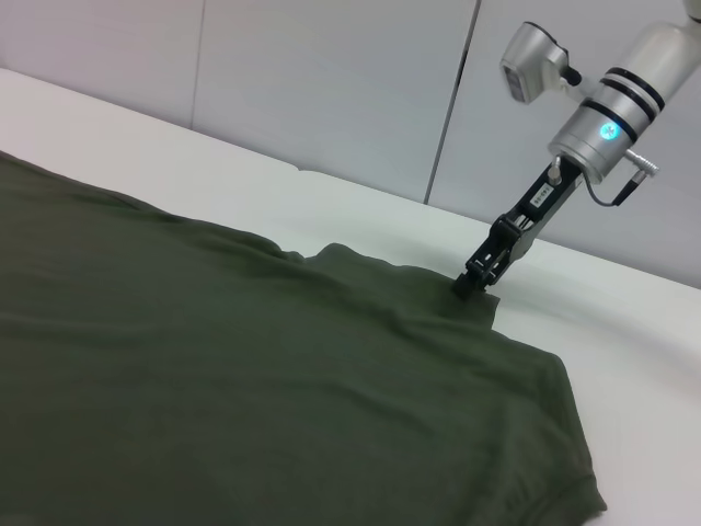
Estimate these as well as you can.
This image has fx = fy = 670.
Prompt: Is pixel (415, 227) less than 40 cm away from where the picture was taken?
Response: No

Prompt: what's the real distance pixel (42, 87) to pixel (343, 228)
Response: Around 57.8 cm

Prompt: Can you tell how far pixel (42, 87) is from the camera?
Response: Around 101.8 cm

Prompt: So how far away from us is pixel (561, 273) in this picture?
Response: Around 75.1 cm

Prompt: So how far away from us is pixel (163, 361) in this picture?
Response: Around 43.1 cm

